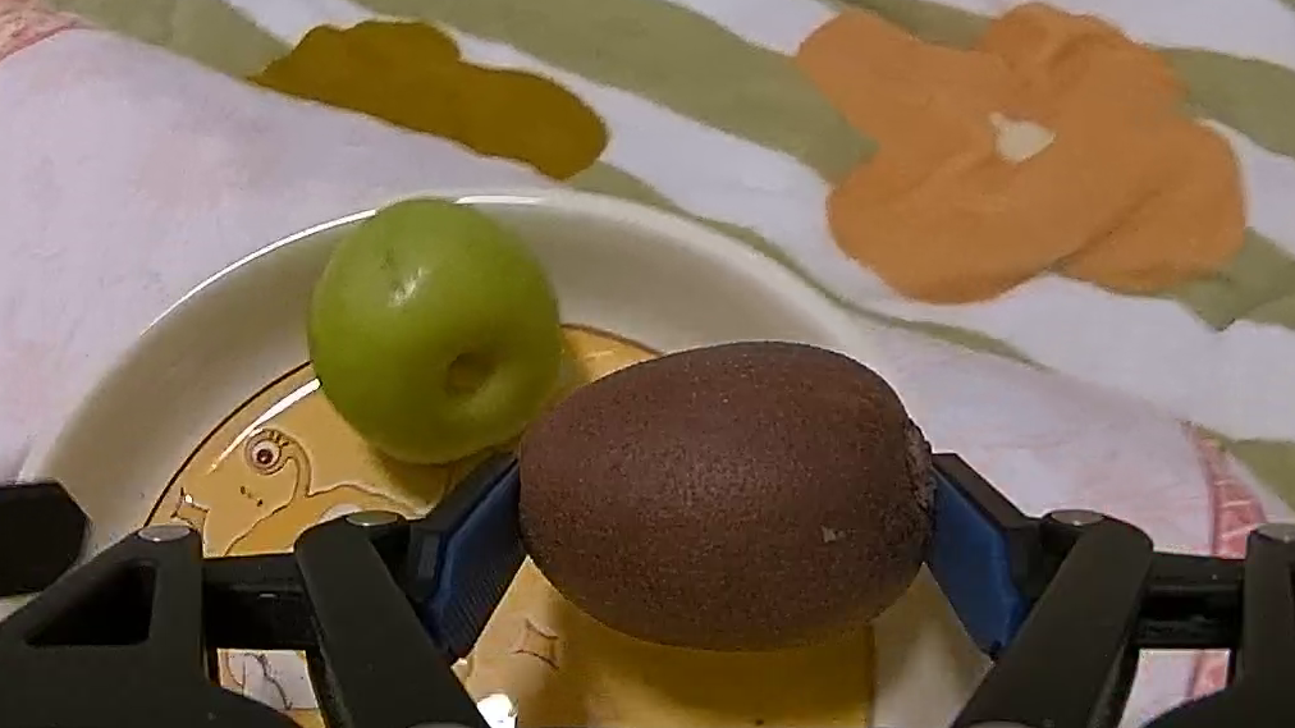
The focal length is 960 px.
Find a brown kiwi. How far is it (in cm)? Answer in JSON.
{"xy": [741, 495], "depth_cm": 11.6}
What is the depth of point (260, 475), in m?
0.20
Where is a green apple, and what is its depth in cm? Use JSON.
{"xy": [435, 316], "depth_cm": 17.4}
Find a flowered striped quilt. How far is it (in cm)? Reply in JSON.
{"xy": [1111, 68], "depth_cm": 55.7}
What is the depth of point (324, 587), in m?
0.08
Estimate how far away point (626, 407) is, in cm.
12.8
